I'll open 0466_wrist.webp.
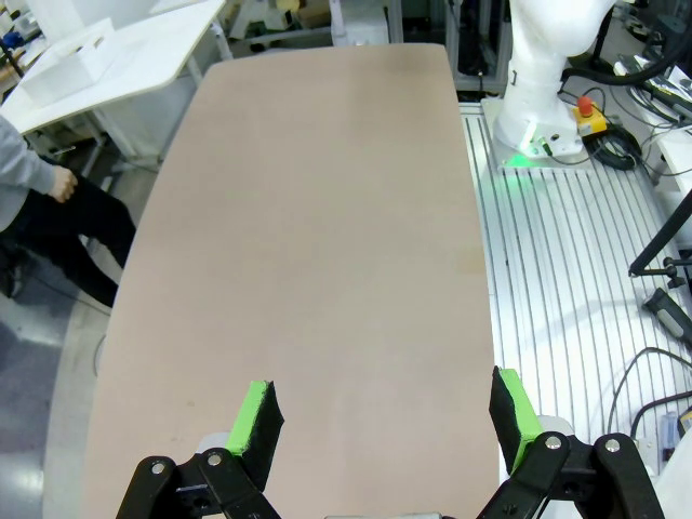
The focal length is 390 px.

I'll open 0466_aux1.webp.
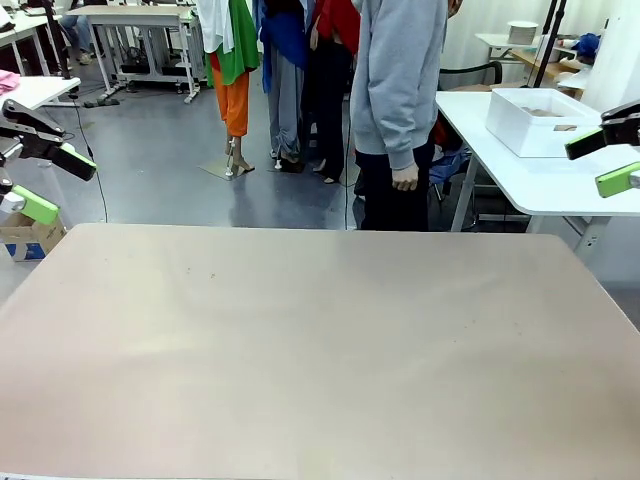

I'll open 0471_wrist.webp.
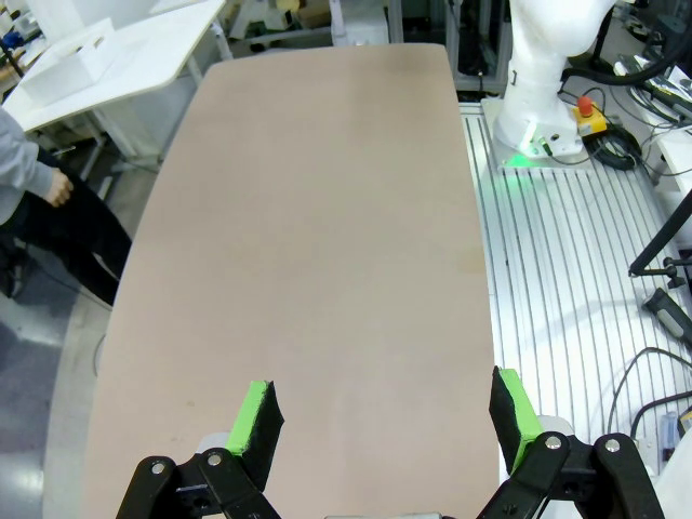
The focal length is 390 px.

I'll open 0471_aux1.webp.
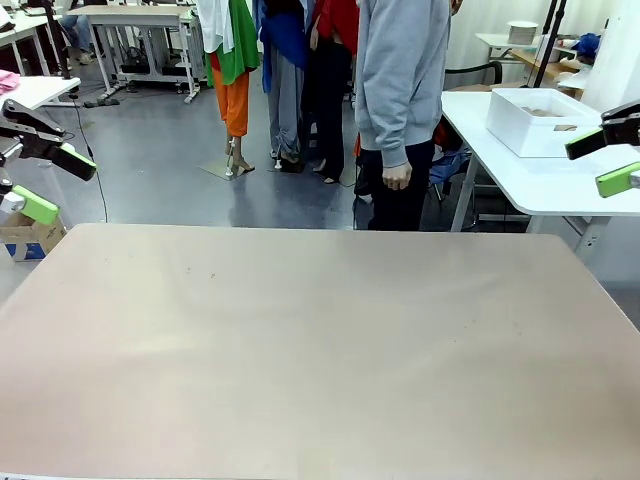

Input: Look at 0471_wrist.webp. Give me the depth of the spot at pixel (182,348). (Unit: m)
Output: 0.54 m
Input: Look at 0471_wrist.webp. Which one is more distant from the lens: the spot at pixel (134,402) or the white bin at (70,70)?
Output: The white bin at (70,70)
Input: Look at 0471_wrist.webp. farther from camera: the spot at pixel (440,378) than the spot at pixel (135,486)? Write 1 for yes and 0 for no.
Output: 1
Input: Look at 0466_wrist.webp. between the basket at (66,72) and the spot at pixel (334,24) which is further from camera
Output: The spot at pixel (334,24)
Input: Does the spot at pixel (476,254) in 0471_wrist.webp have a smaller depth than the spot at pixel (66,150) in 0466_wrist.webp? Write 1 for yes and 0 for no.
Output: 1
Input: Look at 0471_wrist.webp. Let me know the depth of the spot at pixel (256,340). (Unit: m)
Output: 0.53 m
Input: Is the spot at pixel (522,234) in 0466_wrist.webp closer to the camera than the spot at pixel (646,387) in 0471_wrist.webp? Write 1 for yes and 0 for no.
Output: 0
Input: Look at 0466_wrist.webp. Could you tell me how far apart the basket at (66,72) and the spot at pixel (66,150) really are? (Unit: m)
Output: 1.68 m
